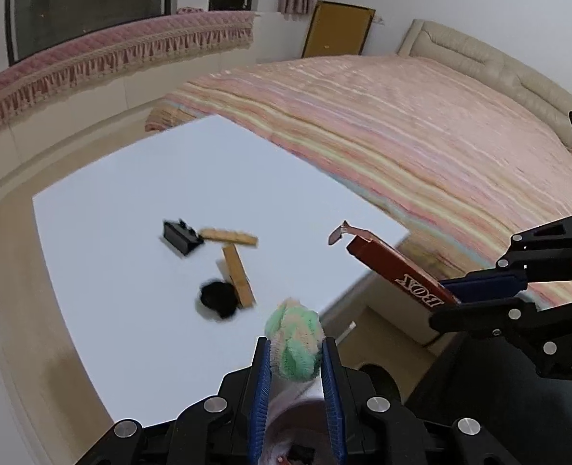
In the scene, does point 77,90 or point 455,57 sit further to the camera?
point 455,57

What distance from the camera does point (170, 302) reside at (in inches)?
9.15

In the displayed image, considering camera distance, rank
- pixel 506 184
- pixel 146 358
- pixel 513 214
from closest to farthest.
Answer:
pixel 146 358, pixel 513 214, pixel 506 184

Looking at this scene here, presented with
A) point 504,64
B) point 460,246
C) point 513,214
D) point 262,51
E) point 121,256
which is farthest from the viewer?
point 262,51

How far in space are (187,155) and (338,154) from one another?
13.52 inches

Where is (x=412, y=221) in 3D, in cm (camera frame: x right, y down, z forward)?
(23.3, -2.5, 51.8)

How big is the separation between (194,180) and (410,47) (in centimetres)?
248.5

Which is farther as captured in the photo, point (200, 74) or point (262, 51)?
point (262, 51)

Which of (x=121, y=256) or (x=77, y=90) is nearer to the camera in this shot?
(x=121, y=256)

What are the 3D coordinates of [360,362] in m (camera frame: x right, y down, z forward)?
(0.186, 0.321, 0.671)

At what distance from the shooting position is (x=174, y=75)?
1.566 m

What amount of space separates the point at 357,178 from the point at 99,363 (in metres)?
0.535

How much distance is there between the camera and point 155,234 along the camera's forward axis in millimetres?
287

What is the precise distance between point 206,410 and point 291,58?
3.449 metres

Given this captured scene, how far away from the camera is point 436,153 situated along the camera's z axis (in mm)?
674

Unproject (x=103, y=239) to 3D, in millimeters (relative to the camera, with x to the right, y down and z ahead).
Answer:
(-195, 0, 276)

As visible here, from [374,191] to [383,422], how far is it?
53.7 cm

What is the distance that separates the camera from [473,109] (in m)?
1.168

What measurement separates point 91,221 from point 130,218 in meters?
0.053

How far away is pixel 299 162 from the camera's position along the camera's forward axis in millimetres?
406

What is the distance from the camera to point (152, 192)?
1.100ft

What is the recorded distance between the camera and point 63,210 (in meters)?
0.303

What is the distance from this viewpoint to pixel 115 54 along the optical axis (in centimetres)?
117.5
